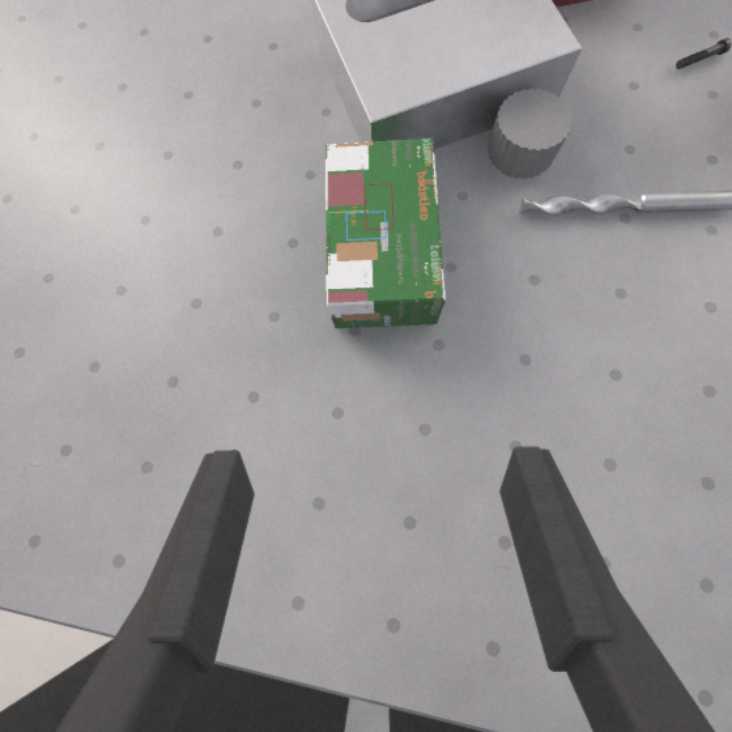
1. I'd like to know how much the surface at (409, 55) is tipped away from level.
0 degrees
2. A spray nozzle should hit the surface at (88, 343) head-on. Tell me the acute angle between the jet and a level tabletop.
90 degrees
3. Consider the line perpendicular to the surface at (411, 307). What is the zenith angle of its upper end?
89 degrees
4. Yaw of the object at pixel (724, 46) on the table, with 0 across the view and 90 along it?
23 degrees
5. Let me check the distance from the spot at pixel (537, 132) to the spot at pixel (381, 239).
87 mm
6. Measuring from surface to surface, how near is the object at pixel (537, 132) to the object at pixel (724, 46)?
72 mm
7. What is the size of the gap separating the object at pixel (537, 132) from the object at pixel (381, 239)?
32 mm
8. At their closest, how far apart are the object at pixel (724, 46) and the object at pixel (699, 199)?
69 mm
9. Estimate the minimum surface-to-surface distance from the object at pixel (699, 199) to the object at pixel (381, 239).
41 mm
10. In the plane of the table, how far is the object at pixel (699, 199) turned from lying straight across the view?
0 degrees
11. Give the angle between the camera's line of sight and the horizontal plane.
77 degrees
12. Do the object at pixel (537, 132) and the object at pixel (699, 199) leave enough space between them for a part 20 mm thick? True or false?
False
